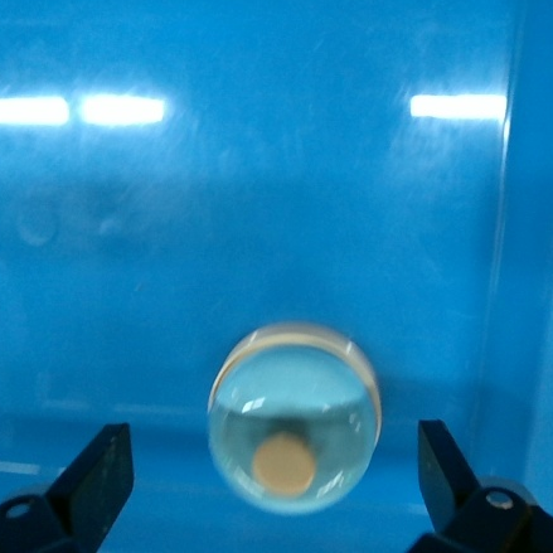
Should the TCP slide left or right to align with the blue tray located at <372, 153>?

For the blue tray located at <372, 153>, it's right.

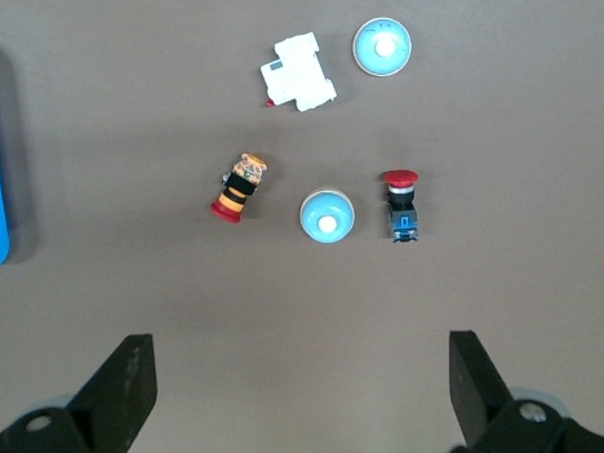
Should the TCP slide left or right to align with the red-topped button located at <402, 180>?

For the red-topped button located at <402, 180>, it's right.

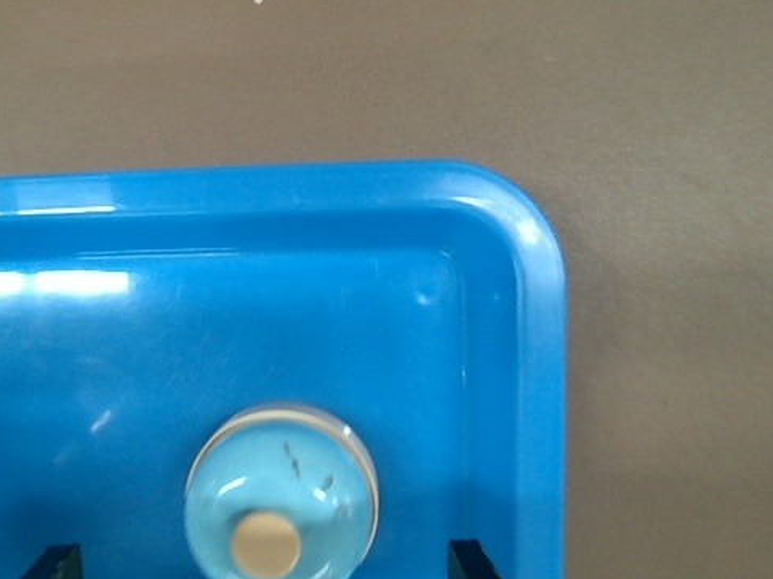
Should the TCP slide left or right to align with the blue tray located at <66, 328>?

For the blue tray located at <66, 328>, it's left.

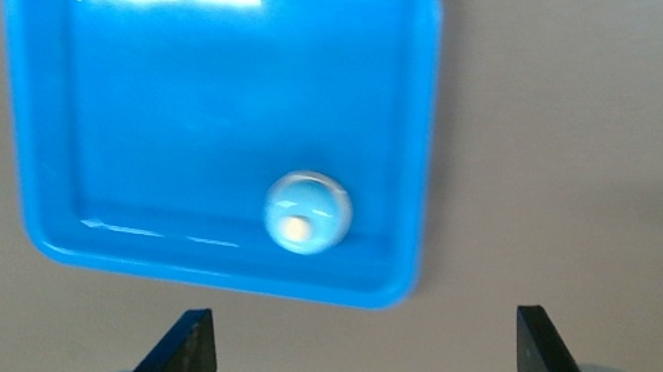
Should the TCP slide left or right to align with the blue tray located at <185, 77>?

For the blue tray located at <185, 77>, it's left.

